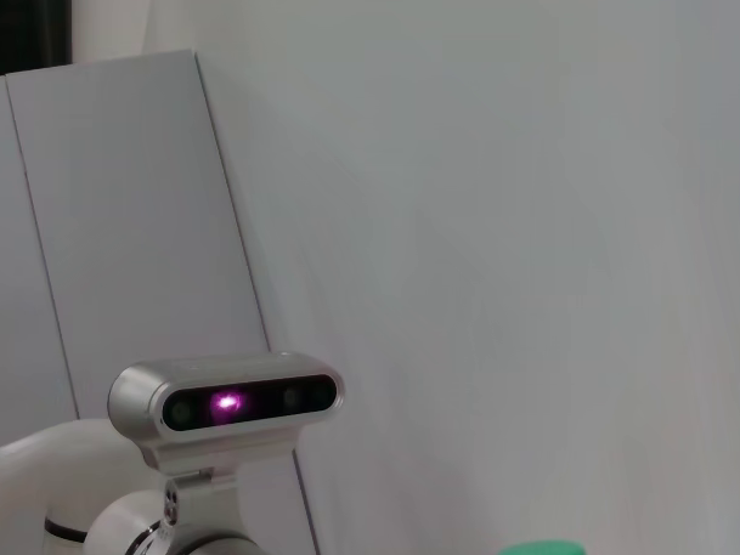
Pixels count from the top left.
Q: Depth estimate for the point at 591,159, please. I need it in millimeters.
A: I'd estimate 498 millimeters.
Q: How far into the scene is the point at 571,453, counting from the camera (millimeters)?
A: It's roughly 583 millimeters from the lens.
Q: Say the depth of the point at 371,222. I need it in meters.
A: Depth: 0.807 meters.
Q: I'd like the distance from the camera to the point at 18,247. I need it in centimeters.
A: Roughly 126.9 centimeters.
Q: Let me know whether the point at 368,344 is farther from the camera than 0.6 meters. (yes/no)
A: yes
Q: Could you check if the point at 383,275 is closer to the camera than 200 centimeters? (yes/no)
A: yes
